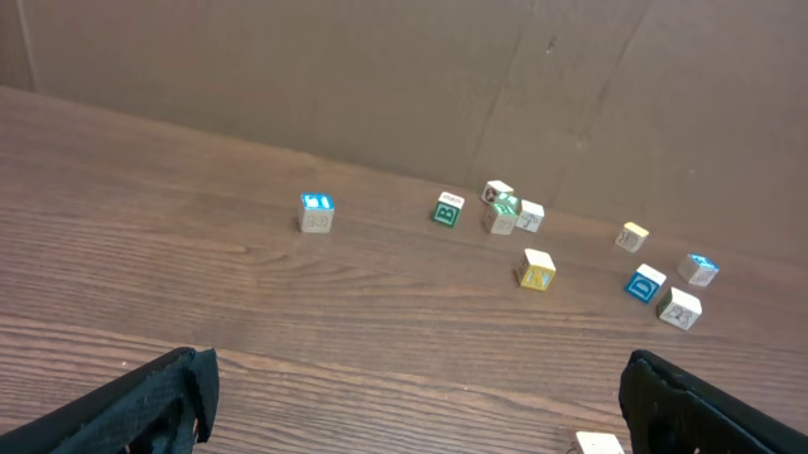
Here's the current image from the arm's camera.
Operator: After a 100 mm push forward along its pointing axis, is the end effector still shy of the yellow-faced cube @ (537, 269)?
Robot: yes
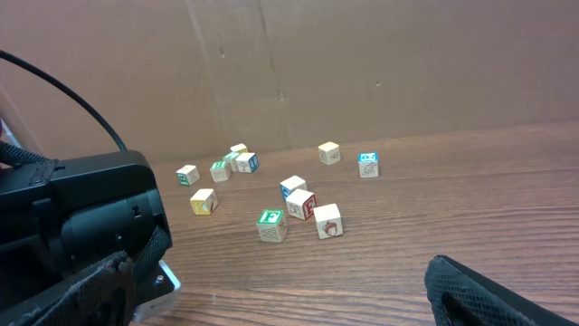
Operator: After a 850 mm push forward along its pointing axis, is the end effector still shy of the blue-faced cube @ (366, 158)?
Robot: no
